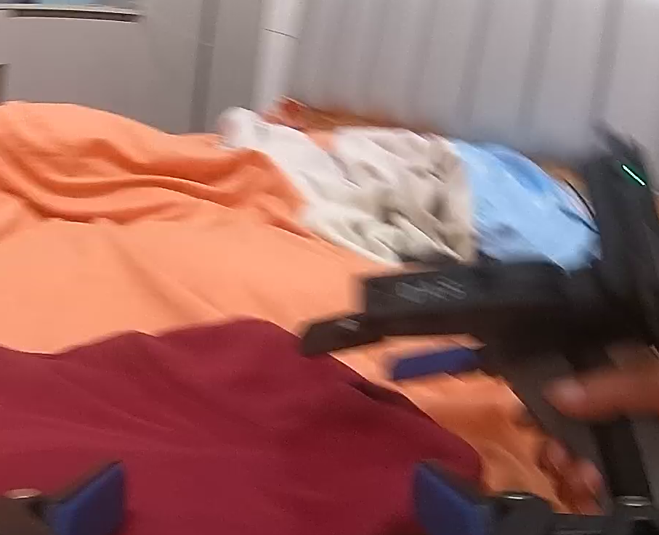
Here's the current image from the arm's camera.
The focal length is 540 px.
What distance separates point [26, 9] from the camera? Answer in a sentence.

In this image, the depth of point [26, 9] is roughly 1402 mm.

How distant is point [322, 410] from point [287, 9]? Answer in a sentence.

From point [287, 9] to point [322, 410] it is 1998 mm.

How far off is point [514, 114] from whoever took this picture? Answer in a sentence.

Point [514, 114] appears at a camera distance of 1113 mm.

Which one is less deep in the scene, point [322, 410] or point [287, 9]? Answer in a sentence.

Of point [322, 410] and point [287, 9], the shallower in depth is point [322, 410].

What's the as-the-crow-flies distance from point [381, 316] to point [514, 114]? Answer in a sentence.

The vector from point [381, 316] to point [514, 114] has a length of 1033 mm.

